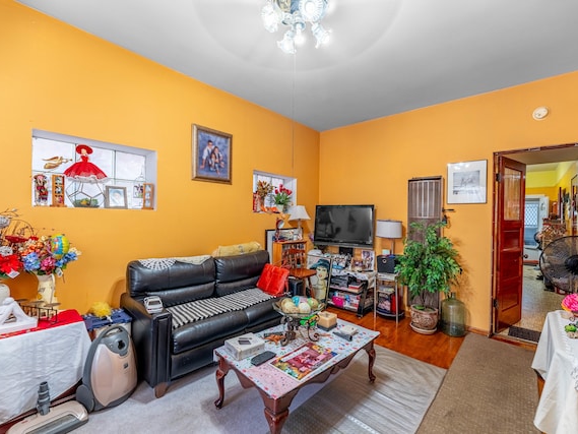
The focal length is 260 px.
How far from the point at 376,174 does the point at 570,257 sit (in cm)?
242

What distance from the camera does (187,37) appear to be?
2.32m

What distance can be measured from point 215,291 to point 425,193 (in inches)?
115

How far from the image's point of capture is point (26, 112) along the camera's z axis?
209 centimetres

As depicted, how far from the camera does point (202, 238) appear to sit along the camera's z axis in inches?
126

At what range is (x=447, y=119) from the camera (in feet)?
11.0

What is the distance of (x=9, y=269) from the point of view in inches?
70.6

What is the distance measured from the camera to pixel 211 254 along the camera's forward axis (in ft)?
10.7

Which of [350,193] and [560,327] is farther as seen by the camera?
[350,193]

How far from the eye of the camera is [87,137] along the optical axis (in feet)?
7.72

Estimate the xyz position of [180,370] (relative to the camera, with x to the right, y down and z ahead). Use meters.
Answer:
(-0.85, 1.21, 2.09)

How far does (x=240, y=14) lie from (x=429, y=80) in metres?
2.09

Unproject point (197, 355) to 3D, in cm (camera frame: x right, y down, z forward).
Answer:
(-74, 113, 218)

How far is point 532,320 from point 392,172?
2.74m

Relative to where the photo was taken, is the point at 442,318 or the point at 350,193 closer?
the point at 442,318

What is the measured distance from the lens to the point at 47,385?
5.78 feet

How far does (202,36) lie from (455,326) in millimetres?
4001

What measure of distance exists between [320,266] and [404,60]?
2.74 metres

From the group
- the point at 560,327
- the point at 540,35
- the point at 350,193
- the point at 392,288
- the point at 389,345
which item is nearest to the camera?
the point at 560,327

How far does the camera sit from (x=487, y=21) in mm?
1973

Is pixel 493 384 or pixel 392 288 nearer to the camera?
pixel 493 384

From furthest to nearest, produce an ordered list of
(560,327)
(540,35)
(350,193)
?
(350,193) > (540,35) > (560,327)

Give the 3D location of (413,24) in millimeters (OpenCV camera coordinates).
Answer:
(985, -1505, 2035)
